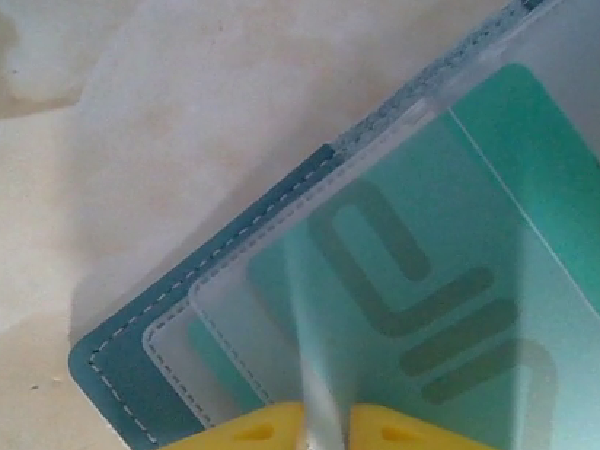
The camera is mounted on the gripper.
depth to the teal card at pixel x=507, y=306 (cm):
9.0
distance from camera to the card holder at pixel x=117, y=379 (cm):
9.5
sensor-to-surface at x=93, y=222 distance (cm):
10.1
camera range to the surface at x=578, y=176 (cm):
8.7
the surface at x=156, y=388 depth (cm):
9.4
